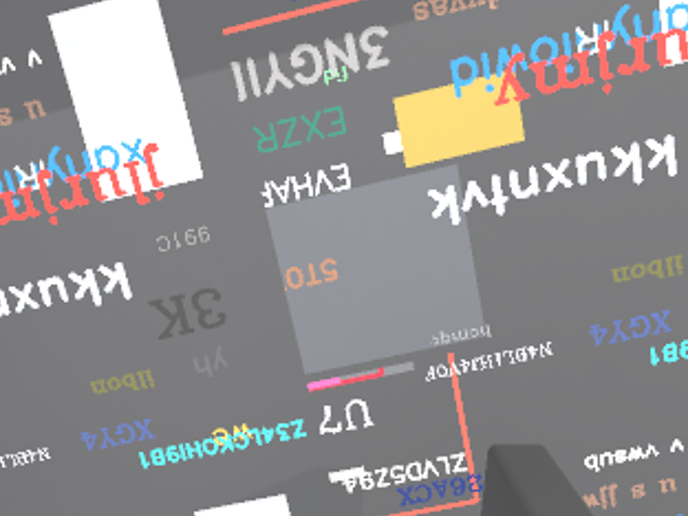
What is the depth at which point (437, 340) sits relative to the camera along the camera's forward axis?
0.123 metres

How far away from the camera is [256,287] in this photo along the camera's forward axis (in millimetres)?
118

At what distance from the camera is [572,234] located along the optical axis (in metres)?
0.120

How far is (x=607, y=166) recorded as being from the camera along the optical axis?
11.8cm

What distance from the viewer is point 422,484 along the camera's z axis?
12.9 cm

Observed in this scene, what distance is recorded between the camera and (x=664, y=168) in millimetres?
119

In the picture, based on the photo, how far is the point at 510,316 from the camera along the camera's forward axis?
0.403 ft

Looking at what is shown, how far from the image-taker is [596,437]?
0.130 meters
